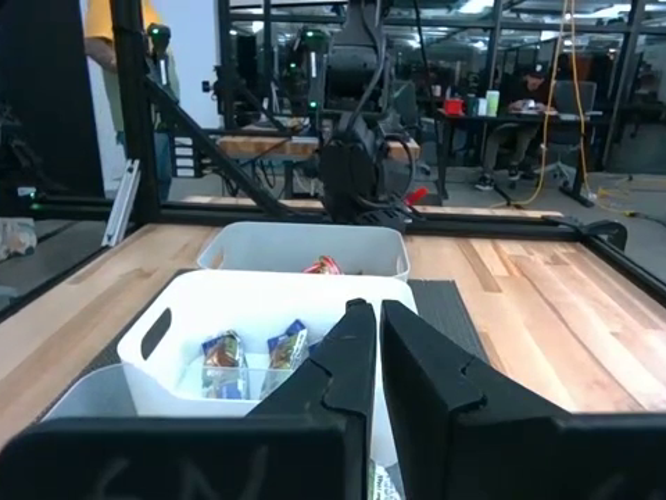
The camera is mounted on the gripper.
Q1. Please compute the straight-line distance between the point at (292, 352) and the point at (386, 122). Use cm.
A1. Around 29.3 centimeters.

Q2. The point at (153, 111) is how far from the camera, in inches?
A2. Around 28.7 inches.

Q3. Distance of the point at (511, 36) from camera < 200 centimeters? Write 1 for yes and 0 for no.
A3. 0

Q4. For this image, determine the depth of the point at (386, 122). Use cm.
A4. Around 52.6 centimeters.

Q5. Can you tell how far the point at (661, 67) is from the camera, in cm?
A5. Around 386.3 centimeters.

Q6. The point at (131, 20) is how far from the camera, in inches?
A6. Around 25.8 inches.

